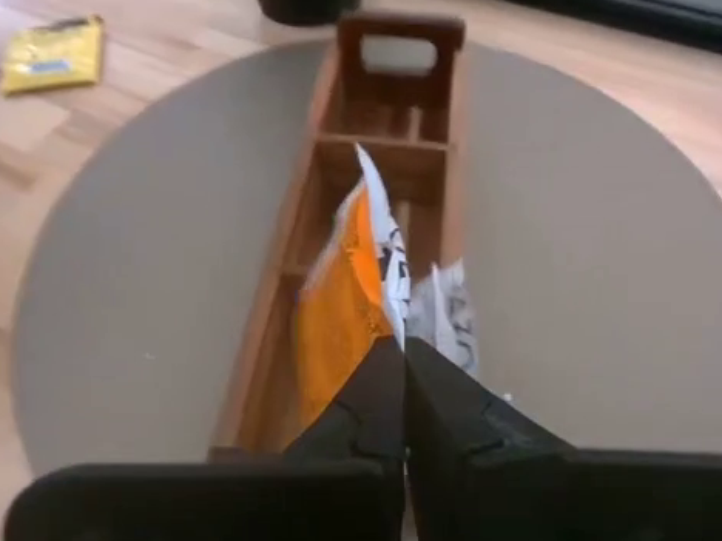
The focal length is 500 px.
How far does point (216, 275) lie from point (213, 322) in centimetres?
2.8

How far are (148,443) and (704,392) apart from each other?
247mm

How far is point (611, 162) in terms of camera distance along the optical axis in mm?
302

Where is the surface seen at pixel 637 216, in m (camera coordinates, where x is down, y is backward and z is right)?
(-0.030, -0.280, 0.154)

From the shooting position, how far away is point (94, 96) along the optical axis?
13.26 inches

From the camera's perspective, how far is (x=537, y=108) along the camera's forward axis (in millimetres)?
329

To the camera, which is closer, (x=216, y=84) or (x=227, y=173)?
(x=227, y=173)

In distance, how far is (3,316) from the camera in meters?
0.25

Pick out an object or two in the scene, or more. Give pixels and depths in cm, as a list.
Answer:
- orange-and-white sachet (343, 302): 13.0 cm

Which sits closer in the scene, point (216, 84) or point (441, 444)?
point (441, 444)

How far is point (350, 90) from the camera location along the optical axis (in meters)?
0.30

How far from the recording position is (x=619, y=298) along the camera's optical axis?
252mm

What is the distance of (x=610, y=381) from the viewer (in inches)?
9.01

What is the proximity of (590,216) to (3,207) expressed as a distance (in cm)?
33.4

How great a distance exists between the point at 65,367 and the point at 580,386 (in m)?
0.24

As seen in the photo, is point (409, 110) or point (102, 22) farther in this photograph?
point (102, 22)

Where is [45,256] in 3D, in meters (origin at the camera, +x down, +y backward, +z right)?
(-0.007, -0.265, -0.170)

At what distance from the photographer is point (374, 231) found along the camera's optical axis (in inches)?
4.93
